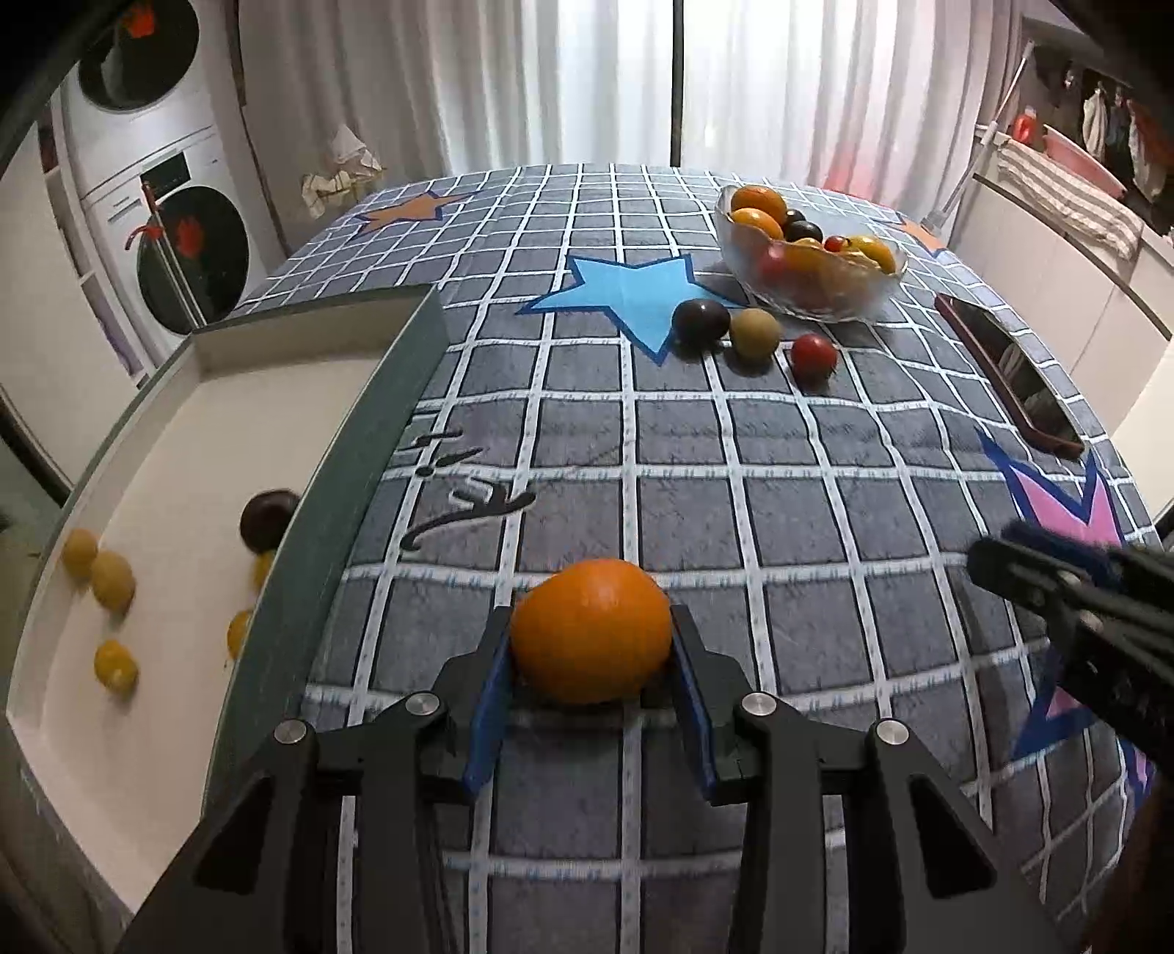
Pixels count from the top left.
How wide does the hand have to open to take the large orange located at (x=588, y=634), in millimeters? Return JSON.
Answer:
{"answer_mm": 37}
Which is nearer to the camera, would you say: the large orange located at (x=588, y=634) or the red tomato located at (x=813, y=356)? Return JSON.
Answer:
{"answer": "large orange"}
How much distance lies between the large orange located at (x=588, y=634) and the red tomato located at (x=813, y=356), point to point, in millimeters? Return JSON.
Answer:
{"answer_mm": 164}
